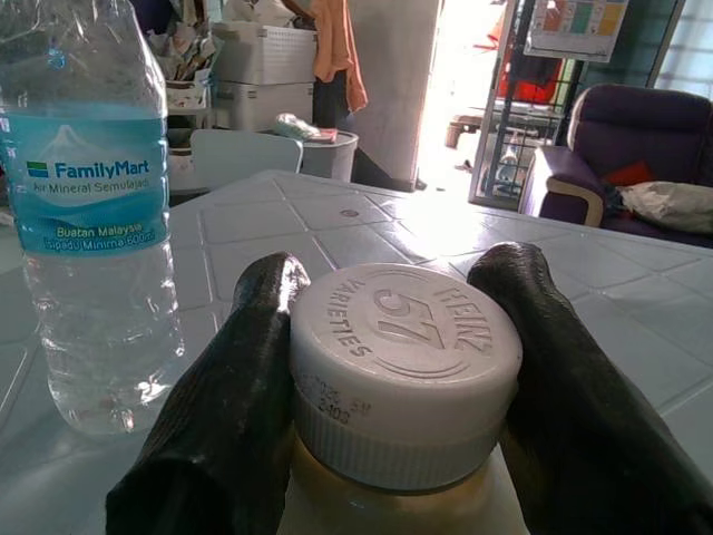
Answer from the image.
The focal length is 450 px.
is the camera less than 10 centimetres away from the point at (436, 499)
yes
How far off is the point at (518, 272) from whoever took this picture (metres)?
0.082 metres
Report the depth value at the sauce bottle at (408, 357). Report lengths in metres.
0.063 metres
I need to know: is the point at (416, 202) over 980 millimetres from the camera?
no
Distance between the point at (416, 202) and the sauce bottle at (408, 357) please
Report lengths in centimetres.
55.6 centimetres
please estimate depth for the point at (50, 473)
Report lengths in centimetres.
19.5 centimetres
